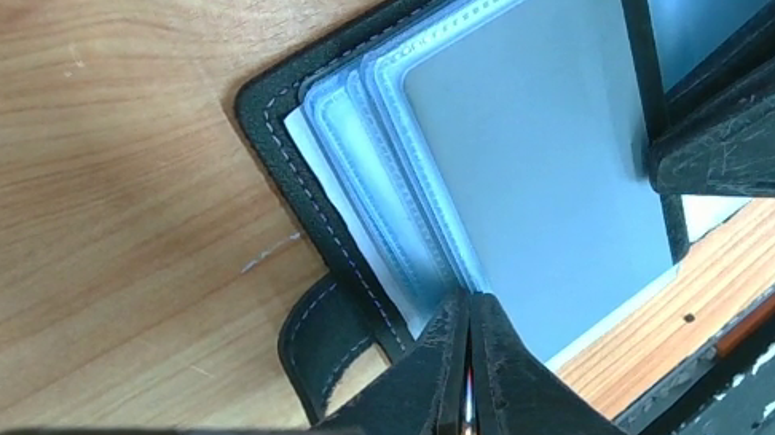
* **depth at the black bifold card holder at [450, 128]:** 12.9 cm
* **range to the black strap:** 13.7 cm
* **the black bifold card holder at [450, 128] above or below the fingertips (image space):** Above
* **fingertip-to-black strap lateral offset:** Left by 2.9 cm
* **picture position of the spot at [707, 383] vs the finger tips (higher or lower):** Lower
